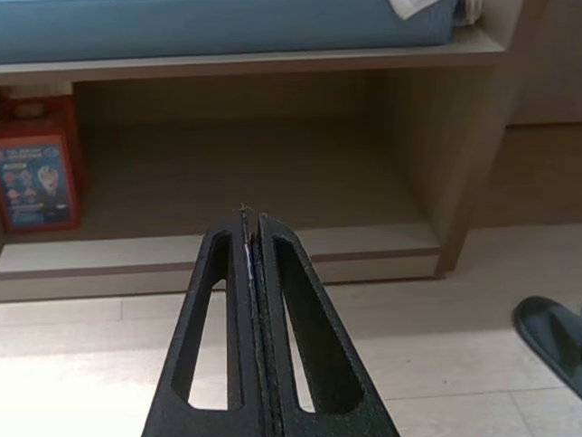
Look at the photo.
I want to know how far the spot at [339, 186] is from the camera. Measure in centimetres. 119.3 cm
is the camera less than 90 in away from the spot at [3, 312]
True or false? true
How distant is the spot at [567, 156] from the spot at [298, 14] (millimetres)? 928 mm
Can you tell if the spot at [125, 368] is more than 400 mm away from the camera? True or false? true
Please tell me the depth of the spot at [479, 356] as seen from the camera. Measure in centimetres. 98.6 cm
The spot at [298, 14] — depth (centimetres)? 81.1 cm
